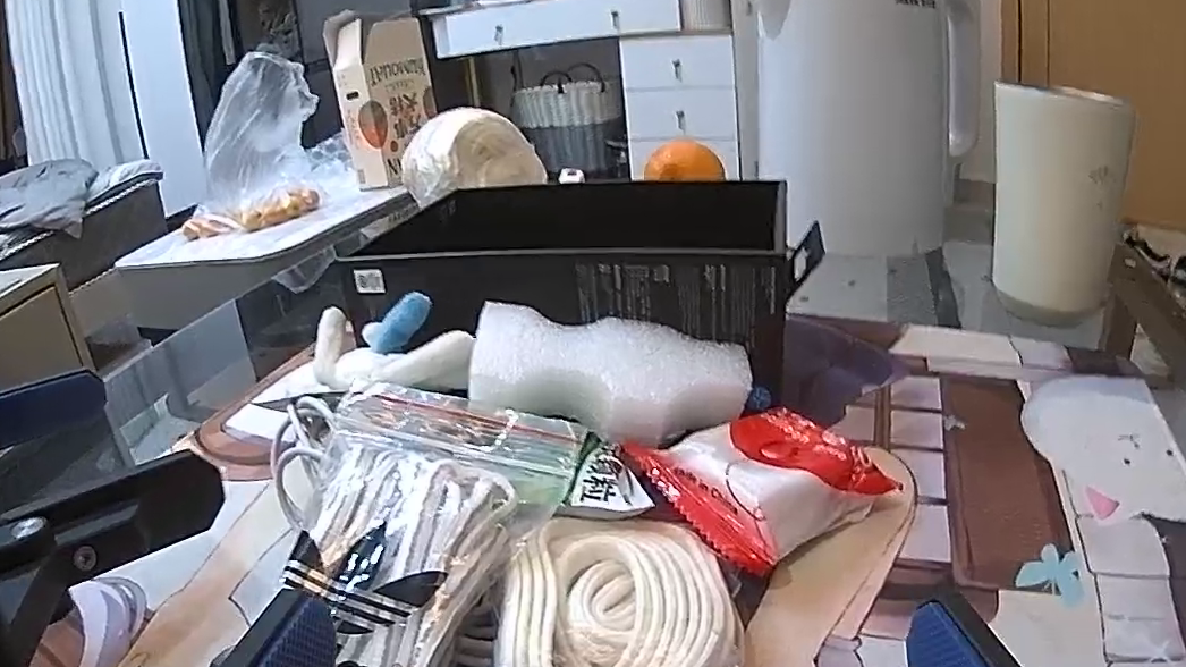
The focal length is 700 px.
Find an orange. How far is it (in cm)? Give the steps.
Location: (680, 160)
Endpoints: (647, 160), (720, 160)
Size in the image = 720 - 647 = 73 px
Physical size ≈ 5.7 cm
Distance = focal length * physical size / size in the image = 700 * 5.7 / 73 = 54.7 cm
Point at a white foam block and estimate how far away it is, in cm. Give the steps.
Location: (630, 380)
Endpoints: (474, 349), (744, 405)
Size in the image = sqrt((744 - 474)^2 + (405 - 349)^2) = 276 px
Physical size ≈ 9.0 cm
Distance = focal length * physical size / size in the image = 700 * 9.0 / 276 = 22.8 cm
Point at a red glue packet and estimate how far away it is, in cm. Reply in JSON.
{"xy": [762, 482], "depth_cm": 19.4}
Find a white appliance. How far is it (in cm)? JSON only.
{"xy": [870, 32], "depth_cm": 37.5}
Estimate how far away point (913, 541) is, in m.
0.205
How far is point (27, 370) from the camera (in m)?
0.540
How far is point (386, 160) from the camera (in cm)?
121.7
